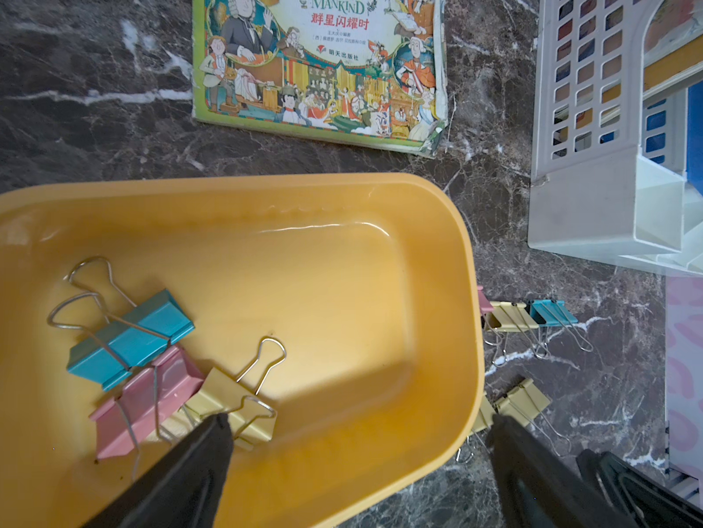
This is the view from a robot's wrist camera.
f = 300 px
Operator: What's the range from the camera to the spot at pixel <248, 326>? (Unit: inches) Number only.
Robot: 7.5
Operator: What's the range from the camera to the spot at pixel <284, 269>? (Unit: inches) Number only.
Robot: 7.9
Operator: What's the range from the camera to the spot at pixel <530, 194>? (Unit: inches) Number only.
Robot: 12.0
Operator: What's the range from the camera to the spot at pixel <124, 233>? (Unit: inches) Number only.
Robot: 6.3
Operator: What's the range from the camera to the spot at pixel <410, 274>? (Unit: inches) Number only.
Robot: 9.1
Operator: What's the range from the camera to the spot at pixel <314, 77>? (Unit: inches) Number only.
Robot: 8.2
